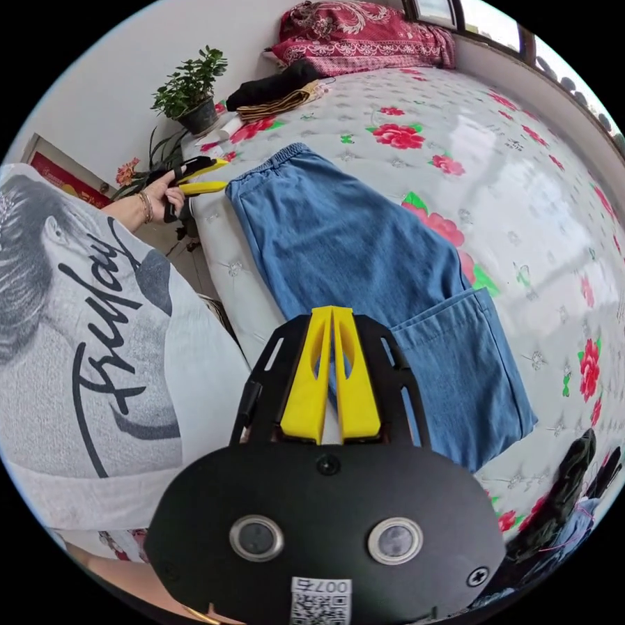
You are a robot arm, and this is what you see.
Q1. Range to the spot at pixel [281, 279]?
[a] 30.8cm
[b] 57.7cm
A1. [a]

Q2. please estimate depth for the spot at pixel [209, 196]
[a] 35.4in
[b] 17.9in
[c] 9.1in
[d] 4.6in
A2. [b]

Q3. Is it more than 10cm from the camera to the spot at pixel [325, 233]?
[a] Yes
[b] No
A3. [a]

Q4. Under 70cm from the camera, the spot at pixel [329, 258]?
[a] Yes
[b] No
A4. [a]

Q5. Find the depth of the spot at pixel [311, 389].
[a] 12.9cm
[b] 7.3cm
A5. [b]

